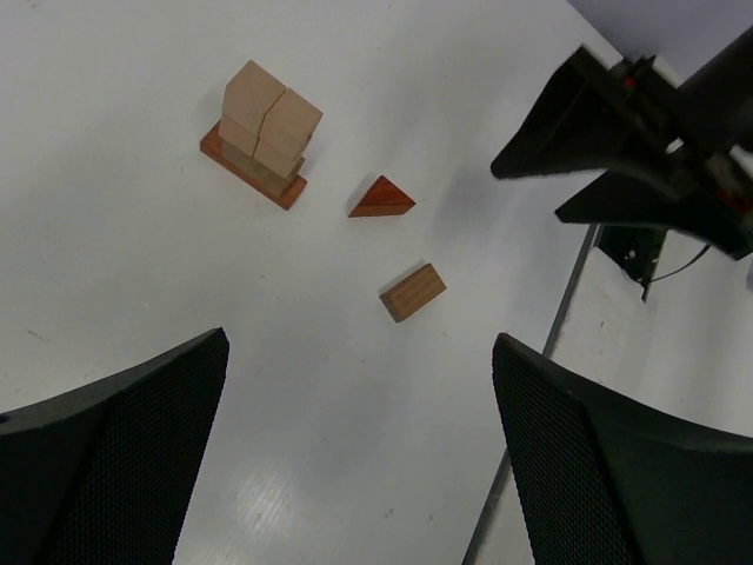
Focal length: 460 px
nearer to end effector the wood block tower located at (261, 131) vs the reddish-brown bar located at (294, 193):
wood block tower
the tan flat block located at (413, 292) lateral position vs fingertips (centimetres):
right 3.9
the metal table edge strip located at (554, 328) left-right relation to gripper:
right
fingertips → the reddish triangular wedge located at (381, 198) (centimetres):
28.5
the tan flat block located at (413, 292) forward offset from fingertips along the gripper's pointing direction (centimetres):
18.4
